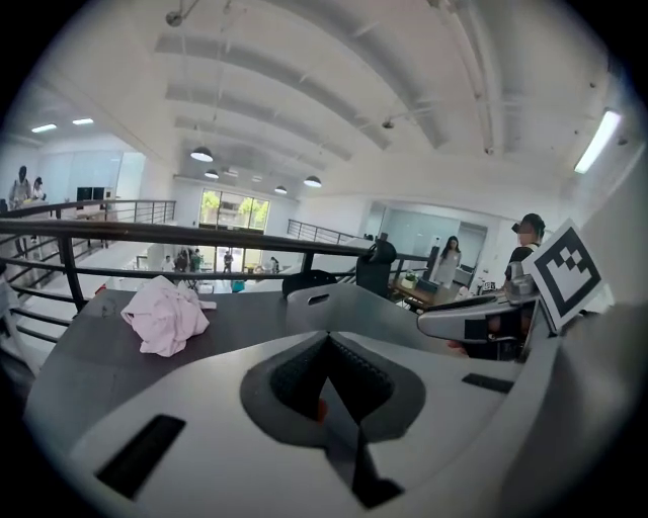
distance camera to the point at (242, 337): 0.41 meters
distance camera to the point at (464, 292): 3.39 meters
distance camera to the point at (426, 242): 4.44 meters
